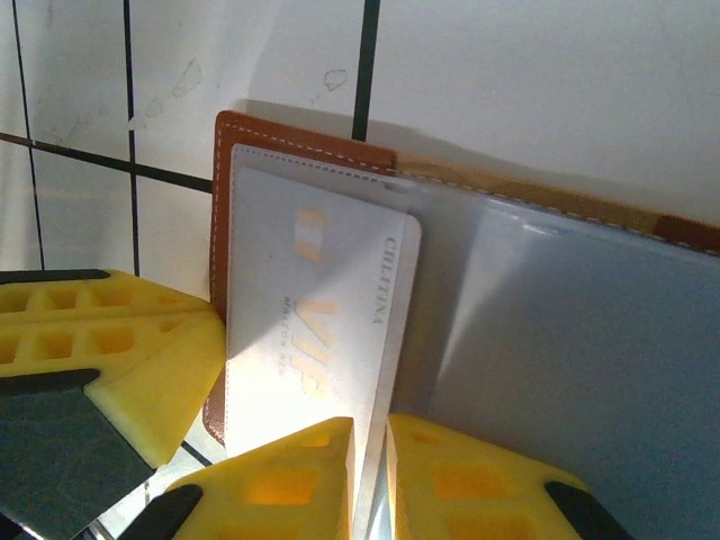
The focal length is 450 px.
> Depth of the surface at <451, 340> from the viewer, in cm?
8.6 cm
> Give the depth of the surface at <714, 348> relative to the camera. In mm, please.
61 mm
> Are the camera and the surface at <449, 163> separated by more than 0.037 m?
yes
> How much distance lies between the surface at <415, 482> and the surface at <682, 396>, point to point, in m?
0.041 m
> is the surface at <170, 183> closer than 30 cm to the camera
yes
